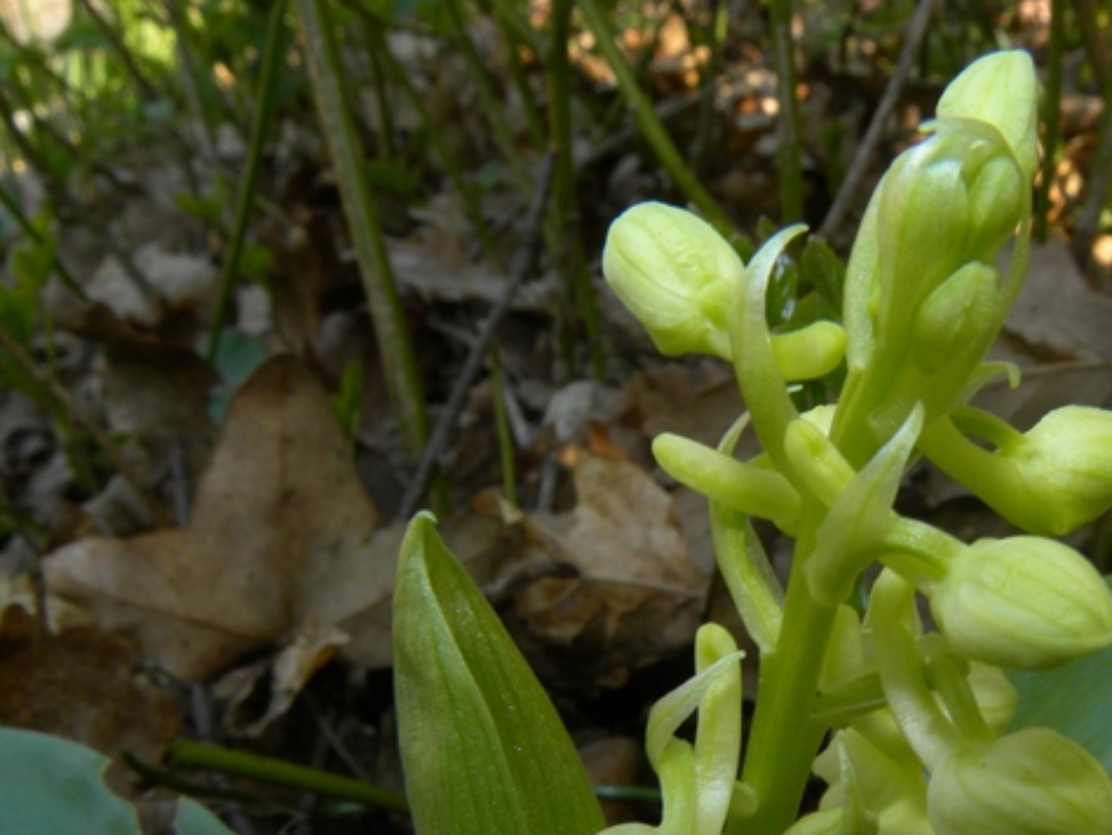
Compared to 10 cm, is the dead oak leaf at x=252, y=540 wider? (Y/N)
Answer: N
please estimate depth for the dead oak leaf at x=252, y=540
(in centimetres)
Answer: 33.6
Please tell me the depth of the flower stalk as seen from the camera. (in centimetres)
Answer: 19.8
